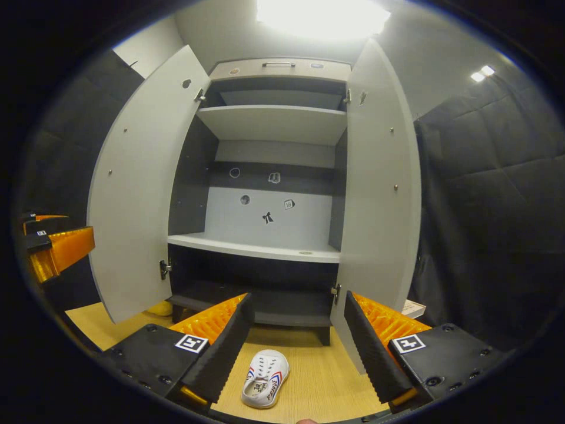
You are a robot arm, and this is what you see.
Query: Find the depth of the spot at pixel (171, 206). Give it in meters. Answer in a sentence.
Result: From the viewpoint of this photo, the spot at pixel (171, 206) is 0.461 meters away.
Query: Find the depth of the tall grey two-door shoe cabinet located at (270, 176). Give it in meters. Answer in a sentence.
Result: From the viewpoint of this photo, the tall grey two-door shoe cabinet located at (270, 176) is 0.708 meters away.
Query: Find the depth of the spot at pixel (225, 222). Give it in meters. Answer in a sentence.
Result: From the viewpoint of this photo, the spot at pixel (225, 222) is 0.706 meters away.
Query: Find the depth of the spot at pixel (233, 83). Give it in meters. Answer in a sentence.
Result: From the viewpoint of this photo, the spot at pixel (233, 83) is 0.514 meters away.
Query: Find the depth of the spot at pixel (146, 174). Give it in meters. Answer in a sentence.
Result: From the viewpoint of this photo, the spot at pixel (146, 174) is 0.341 meters away.
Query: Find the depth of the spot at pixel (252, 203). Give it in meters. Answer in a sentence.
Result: From the viewpoint of this photo, the spot at pixel (252, 203) is 0.706 meters away.
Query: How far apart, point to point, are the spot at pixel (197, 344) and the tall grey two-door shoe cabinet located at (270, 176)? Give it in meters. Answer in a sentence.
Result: The real-world distance between the spot at pixel (197, 344) and the tall grey two-door shoe cabinet located at (270, 176) is approximately 0.684 meters.
